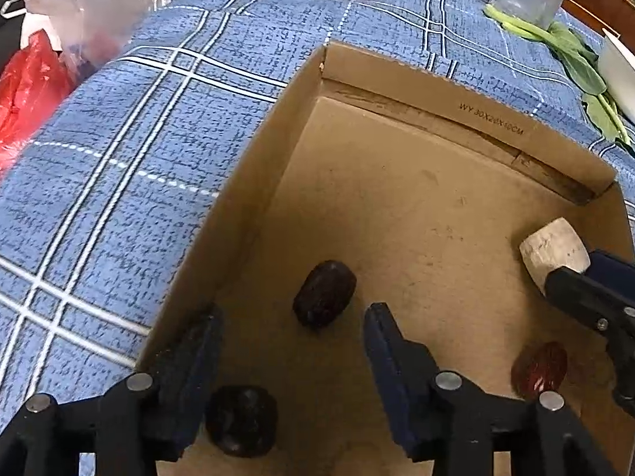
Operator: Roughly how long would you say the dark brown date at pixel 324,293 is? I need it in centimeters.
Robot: 2.8
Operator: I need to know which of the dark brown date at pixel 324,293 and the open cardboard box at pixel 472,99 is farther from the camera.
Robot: open cardboard box
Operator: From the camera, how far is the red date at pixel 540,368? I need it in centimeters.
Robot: 11.8
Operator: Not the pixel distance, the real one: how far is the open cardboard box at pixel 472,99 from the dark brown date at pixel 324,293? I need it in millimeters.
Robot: 131
